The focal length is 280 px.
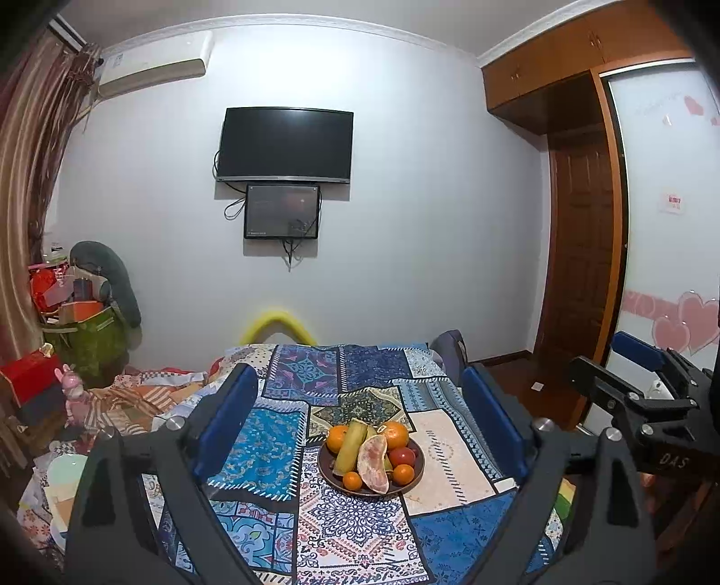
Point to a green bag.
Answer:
(85,342)

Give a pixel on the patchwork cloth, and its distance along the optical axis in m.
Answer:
[278,432], 0.511 m

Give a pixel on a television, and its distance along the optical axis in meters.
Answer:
(284, 145), 1.276 meters

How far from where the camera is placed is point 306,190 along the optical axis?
135.4cm

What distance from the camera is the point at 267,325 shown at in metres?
1.484

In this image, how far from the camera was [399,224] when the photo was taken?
5.279 ft

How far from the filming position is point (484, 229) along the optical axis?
1790 millimetres

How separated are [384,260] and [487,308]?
3.022 feet

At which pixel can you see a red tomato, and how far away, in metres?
(401, 456), 0.415 metres

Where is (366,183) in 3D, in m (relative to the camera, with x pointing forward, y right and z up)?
(1.509, 0.033, 0.610)

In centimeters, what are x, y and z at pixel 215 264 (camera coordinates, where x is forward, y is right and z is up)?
(136.2, -79.2, 14.1)

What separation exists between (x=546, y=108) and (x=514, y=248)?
1.136 m

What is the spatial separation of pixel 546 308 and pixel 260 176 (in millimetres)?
2309

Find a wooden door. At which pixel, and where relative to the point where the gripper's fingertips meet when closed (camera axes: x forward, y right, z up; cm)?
(580, 252), offset (146.6, 166.6, 31.9)

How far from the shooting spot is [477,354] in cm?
199.9

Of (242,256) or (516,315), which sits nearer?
(242,256)

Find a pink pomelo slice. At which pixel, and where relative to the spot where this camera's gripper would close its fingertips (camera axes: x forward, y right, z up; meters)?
[373,461], offset (0.261, 0.021, -0.246)

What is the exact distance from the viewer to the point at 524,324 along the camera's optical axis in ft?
6.917

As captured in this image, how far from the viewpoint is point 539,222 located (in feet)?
6.399

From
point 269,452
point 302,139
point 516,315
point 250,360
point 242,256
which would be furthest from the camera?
point 516,315

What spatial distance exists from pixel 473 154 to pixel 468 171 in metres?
0.152

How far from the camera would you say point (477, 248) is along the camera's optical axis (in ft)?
5.899

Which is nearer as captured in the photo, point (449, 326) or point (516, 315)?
point (449, 326)
